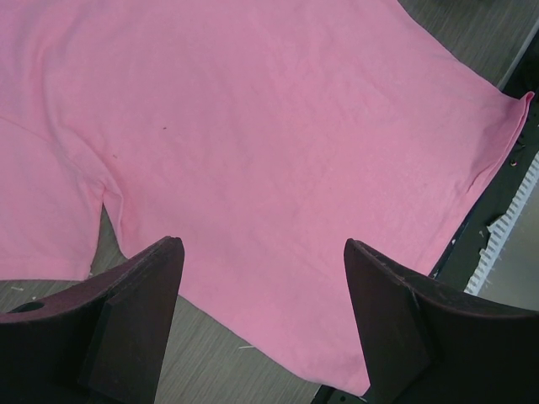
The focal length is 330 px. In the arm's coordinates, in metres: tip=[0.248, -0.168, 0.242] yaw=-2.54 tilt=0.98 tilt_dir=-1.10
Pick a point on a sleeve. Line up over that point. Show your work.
Sleeve: at (49, 204)
Where the gripper would land: (224, 238)
Gap right in the picture ≈ -0.178 m
Gap up in the picture ≈ 0.035 m
Picture right, in the arm's axes = (cos(yaw), sin(yaw)) = (cos(-2.54), sin(-2.54)) = (-0.824, -0.566)
Picture up, in the arm's axes = (-sin(yaw), cos(yaw)) = (0.566, -0.824)
Move = gap right × picture right + gap up × picture up = -0.178 × (-0.824, -0.566) + 0.035 × (0.566, -0.824) = (0.166, 0.072) m
Target = tip + move = (0.248, -0.168) + (0.166, 0.072) = (0.414, -0.096) m
Distance to move = √(0.166² + 0.072²) = 0.181 m
Lined up already (within 0.02 m)? 0.181 ≥ 0.02, so no
